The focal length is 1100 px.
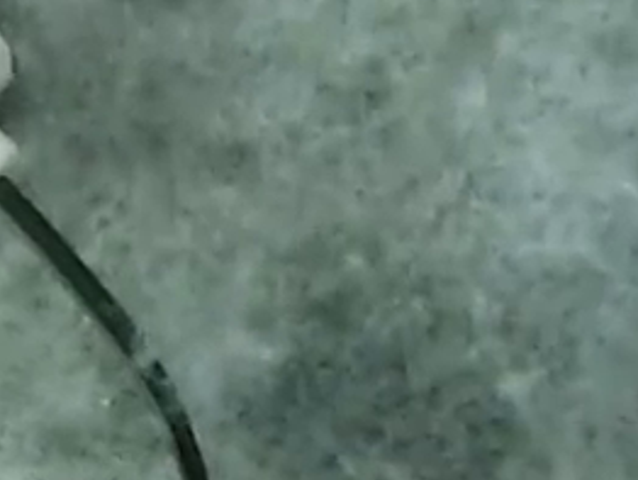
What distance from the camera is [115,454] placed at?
132mm

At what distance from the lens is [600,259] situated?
0.421 ft

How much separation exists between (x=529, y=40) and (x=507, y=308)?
2.9 centimetres

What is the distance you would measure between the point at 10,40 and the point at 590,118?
0.218ft

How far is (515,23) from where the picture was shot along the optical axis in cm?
12.7

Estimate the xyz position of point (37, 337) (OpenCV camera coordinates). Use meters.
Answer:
(-0.034, 0.012, 0.132)

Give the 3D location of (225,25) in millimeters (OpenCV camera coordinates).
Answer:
(-11, -24, 128)

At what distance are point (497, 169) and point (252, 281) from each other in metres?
0.030

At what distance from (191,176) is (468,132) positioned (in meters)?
0.032

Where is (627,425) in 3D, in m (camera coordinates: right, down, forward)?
(0.035, 0.021, 0.129)

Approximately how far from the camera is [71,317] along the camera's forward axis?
0.432 feet

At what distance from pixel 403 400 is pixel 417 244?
0.060ft

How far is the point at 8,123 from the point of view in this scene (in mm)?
130

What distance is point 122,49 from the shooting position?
5.08 inches

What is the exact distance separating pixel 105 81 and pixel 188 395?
0.127 ft

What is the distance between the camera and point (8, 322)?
13.2 cm

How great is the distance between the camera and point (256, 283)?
0.427ft

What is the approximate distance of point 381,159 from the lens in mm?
129
